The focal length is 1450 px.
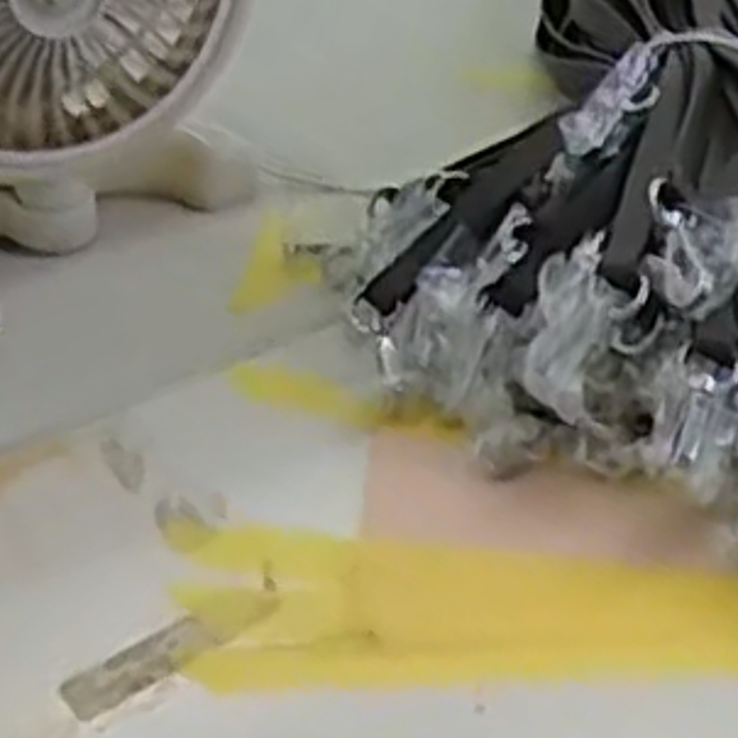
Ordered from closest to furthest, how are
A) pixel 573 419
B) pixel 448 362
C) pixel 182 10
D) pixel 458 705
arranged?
pixel 458 705
pixel 573 419
pixel 448 362
pixel 182 10

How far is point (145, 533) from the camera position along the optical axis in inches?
22.24

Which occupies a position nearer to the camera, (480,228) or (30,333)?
(480,228)

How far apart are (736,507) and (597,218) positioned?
14.0cm

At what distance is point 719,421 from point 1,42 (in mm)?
428

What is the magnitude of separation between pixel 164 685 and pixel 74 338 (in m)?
0.270

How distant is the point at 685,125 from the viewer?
2.156ft

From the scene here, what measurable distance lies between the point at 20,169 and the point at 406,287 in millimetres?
258

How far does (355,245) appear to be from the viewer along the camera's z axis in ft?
2.267

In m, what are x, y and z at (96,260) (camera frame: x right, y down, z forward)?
(-0.142, -0.057, 0.759)

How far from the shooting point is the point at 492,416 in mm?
585

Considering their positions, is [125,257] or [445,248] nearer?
[445,248]

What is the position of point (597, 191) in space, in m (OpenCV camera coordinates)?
(0.098, -0.076, 0.620)

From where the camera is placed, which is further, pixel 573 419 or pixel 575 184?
pixel 575 184

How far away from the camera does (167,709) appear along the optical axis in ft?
1.577

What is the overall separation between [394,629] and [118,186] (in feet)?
1.237

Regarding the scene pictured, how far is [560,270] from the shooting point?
22.52 inches

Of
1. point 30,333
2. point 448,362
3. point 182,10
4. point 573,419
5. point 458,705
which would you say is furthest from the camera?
point 182,10

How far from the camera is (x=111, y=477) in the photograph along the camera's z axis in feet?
1.895

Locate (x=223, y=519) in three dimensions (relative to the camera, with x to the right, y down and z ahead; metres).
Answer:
(-0.056, 0.058, 0.564)

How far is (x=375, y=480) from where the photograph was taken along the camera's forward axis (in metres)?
0.575

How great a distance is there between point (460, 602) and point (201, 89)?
371 millimetres

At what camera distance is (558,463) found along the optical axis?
1.901 ft
